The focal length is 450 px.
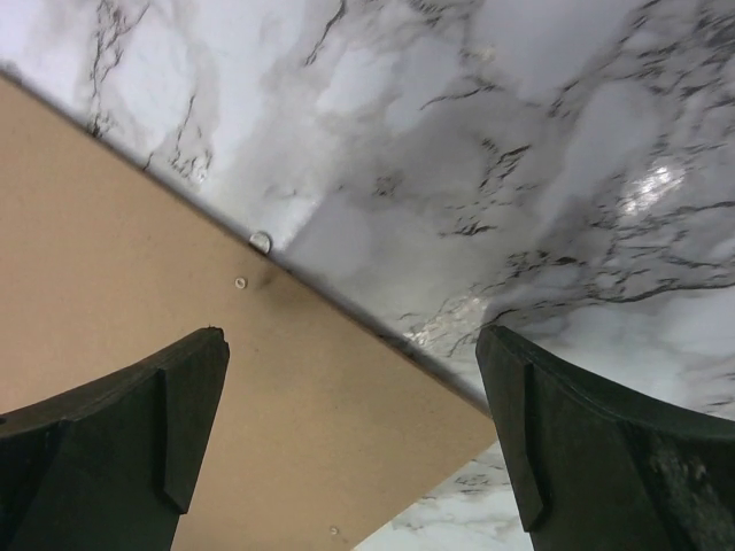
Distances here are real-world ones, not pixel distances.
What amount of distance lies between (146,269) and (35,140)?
6.2cm

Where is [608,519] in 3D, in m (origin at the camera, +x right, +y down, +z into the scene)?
(0.039, 0.039, 0.073)

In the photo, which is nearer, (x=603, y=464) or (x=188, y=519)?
(x=603, y=464)

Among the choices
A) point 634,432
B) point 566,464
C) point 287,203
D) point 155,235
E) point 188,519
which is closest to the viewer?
point 634,432

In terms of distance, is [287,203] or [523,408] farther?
[287,203]

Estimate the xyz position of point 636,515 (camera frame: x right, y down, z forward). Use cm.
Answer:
(3.9, 3.5, 6.5)

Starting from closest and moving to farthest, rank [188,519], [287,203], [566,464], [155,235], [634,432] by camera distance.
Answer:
[634,432], [566,464], [287,203], [155,235], [188,519]

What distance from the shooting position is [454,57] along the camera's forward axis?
0.12 meters

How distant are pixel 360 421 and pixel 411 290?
2.70 inches

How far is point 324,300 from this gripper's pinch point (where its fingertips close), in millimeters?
22

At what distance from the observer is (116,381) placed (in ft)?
0.32

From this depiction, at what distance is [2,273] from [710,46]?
281 mm

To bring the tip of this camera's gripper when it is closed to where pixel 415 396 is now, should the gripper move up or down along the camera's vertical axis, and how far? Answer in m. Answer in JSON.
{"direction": "down", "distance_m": 0.026}

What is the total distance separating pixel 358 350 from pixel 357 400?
0.082ft

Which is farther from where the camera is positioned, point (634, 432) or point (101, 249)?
point (101, 249)

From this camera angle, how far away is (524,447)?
111 mm

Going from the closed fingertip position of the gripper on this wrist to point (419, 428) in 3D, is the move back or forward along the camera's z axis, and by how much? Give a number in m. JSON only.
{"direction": "forward", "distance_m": 0.031}

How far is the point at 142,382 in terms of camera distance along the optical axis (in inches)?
3.78

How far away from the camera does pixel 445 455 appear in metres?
0.18

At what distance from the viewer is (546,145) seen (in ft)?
0.39

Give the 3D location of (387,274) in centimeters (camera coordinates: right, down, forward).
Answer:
(0.6, -0.1, 15.2)

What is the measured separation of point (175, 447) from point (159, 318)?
0.323 feet

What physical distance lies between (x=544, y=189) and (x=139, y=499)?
0.12m

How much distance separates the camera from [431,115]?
12.5 centimetres

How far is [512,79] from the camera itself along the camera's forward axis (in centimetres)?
11.5

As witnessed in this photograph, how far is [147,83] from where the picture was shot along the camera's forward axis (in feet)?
0.48

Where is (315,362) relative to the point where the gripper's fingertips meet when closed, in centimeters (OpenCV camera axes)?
(-1.6, 1.4, 3.1)
